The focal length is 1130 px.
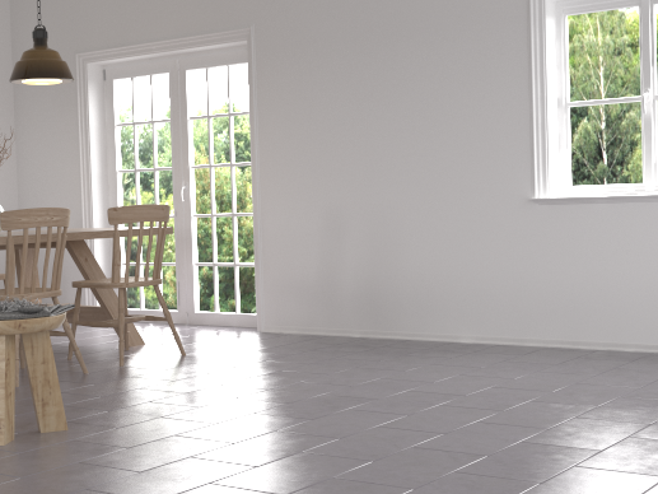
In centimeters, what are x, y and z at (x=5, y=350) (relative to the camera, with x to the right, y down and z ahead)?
(-124, 40, 430)

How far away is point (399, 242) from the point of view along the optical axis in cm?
709

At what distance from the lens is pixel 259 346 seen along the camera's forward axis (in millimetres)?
6947

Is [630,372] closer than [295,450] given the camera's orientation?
No

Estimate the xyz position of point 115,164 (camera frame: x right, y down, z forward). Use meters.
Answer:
(-1.66, -0.64, 8.71)

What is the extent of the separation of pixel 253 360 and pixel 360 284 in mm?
1184

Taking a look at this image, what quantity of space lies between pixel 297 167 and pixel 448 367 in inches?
84.3

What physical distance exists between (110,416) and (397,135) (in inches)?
118

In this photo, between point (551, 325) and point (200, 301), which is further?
point (200, 301)

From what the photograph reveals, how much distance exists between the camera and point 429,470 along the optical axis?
12.1ft

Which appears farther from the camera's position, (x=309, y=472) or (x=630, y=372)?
(x=630, y=372)

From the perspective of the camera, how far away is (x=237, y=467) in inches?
150

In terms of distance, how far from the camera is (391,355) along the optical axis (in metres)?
6.39

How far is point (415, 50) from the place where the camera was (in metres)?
6.95

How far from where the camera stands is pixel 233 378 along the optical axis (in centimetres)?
572

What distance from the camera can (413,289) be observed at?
23.1 feet

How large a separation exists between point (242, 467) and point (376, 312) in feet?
11.4

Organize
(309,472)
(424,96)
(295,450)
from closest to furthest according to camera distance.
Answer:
(309,472), (295,450), (424,96)

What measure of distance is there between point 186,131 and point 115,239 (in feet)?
6.90

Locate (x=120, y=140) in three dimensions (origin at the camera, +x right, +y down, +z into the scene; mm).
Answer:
(-1621, -825, 8703)

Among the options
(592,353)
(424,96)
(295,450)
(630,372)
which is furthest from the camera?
(424,96)

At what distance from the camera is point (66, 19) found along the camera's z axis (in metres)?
8.66

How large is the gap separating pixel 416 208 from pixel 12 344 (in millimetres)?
3241
